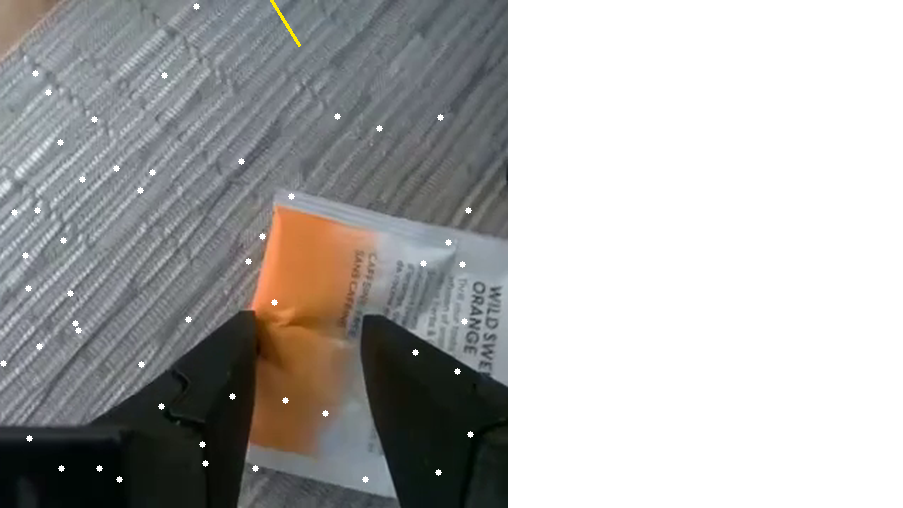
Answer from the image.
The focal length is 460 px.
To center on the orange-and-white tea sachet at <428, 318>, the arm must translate right.
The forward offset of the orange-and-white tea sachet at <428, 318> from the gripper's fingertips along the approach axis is 0.2 inches.
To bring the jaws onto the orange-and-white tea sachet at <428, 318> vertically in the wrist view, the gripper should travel 0.1 inches up.
